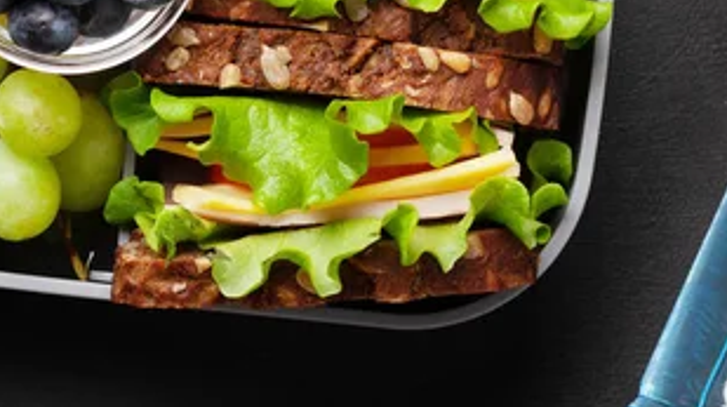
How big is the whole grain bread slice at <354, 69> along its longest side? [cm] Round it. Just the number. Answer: 9
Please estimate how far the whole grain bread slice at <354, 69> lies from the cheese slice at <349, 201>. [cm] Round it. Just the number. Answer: 3
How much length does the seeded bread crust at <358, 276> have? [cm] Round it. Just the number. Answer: 9
